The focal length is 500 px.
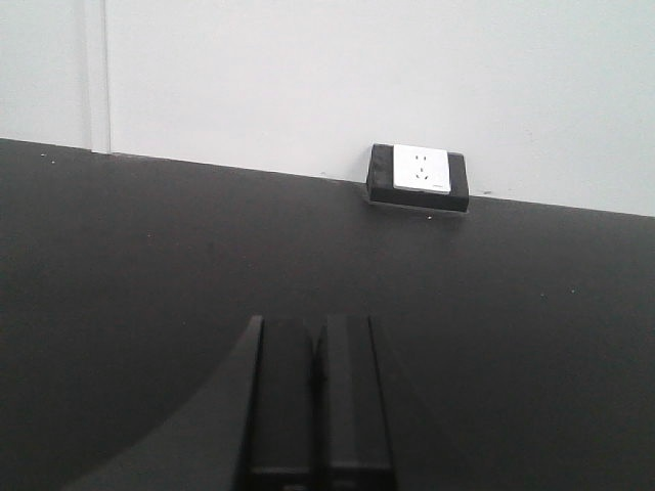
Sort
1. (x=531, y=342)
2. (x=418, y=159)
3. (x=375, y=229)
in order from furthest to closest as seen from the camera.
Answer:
1. (x=418, y=159)
2. (x=375, y=229)
3. (x=531, y=342)

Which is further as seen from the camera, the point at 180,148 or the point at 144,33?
the point at 180,148

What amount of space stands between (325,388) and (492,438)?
0.306m

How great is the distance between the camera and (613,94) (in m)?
0.779

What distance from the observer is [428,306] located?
49.9cm

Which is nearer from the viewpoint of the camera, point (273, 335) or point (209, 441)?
point (209, 441)

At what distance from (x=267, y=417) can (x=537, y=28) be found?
2.637 ft

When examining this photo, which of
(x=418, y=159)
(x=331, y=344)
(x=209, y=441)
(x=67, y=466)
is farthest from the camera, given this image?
(x=418, y=159)

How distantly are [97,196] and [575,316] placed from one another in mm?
575

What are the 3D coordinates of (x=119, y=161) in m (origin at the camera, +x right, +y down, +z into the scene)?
(-0.304, -0.096, 0.792)

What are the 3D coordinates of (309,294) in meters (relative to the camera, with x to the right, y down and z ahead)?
(-0.005, 0.070, 0.493)

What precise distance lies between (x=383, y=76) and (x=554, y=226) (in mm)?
340

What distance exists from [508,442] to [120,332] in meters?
0.297

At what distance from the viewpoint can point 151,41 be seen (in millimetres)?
763

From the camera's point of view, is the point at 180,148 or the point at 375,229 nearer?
the point at 375,229

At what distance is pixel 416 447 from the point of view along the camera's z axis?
76 mm

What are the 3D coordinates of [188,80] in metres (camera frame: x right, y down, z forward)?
(-0.194, -0.220, 0.785)

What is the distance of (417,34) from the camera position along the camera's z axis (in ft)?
2.463

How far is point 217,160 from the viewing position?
2.736ft

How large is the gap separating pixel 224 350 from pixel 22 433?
0.468 ft

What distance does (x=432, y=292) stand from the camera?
52.7 cm

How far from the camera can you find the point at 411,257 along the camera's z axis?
0.600m

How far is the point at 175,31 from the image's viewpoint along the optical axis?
29.78 inches
